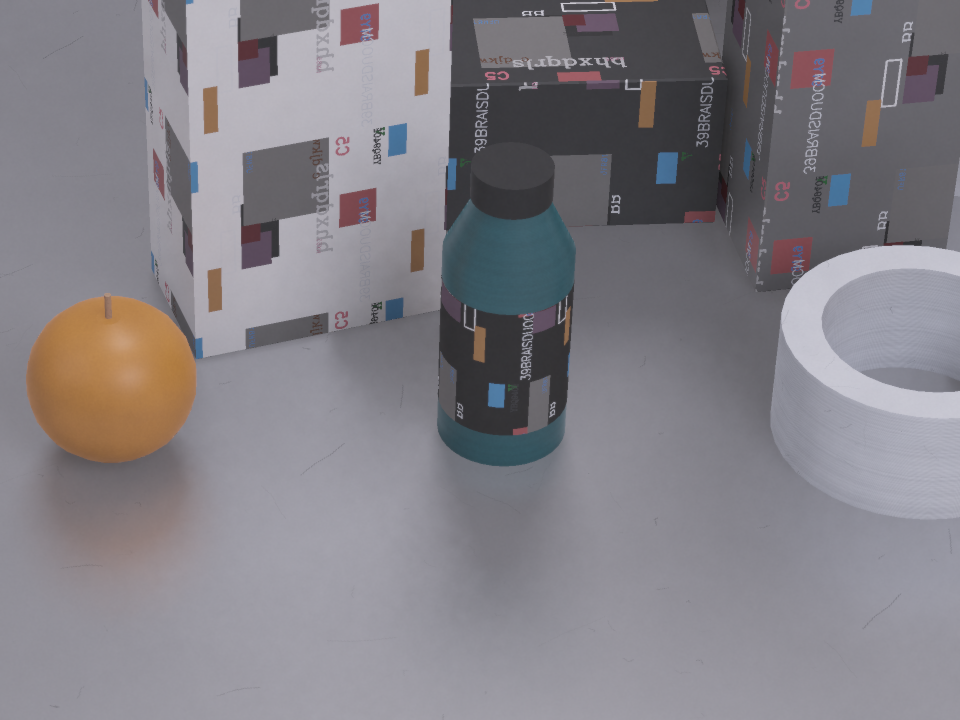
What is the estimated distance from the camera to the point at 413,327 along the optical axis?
1279mm

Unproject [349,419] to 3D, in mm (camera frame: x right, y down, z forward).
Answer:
(-50, 23, 1232)

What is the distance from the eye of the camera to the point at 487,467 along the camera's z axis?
47.73 inches

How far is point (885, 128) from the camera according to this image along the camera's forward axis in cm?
126.6

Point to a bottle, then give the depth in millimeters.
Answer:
[506, 312], 1169 millimeters

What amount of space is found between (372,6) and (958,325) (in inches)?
10.19

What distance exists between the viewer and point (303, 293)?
4.124ft

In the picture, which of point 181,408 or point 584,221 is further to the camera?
point 584,221

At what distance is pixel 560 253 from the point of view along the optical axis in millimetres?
1169

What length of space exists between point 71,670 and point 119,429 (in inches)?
3.93

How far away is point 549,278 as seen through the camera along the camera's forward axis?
116.6 cm

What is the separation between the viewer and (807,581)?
1168 millimetres

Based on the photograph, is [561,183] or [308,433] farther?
[561,183]

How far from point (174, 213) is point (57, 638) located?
0.628 ft

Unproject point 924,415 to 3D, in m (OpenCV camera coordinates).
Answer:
(0.160, 0.020, 1.168)

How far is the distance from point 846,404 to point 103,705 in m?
0.289

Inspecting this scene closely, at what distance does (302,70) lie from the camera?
1194 mm
